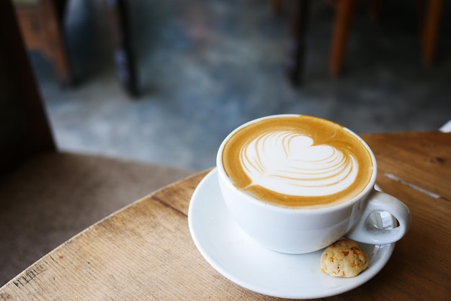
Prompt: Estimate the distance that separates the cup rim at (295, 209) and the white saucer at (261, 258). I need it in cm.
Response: 5.8 centimetres.

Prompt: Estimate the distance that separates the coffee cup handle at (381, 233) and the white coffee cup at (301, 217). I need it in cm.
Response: 7.0 centimetres.

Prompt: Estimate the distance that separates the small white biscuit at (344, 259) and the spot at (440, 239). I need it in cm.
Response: 10.0 centimetres.

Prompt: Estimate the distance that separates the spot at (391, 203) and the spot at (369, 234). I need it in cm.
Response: 3.3 centimetres.

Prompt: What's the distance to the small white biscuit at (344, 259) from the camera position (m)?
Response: 0.483 metres.

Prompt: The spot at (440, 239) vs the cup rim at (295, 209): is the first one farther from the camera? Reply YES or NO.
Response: YES.

